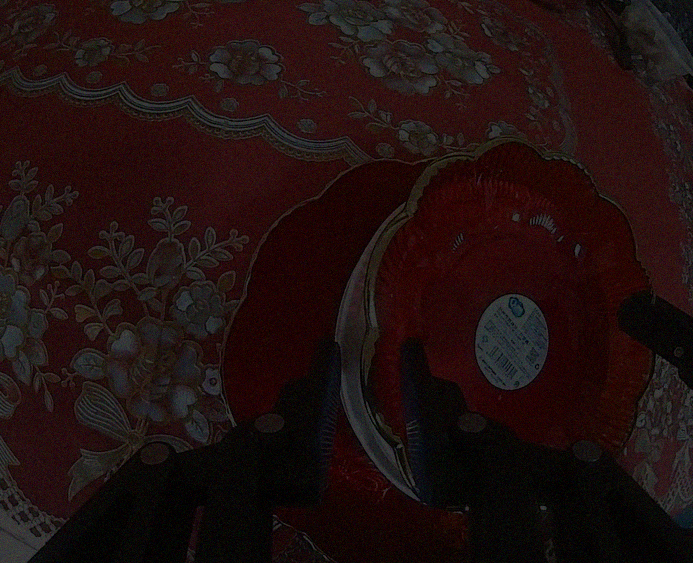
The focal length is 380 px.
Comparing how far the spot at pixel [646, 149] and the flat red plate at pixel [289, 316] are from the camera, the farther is the spot at pixel [646, 149].
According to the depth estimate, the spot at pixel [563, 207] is 16 cm from the camera.
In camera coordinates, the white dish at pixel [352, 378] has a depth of 12 cm.
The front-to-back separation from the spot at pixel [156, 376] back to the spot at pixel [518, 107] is 11 cm.
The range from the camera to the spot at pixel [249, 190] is 20 cm.
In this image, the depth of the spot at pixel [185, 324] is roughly 18 cm.
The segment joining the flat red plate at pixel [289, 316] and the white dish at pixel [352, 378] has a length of 4 cm.
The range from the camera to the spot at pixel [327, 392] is 9 cm.
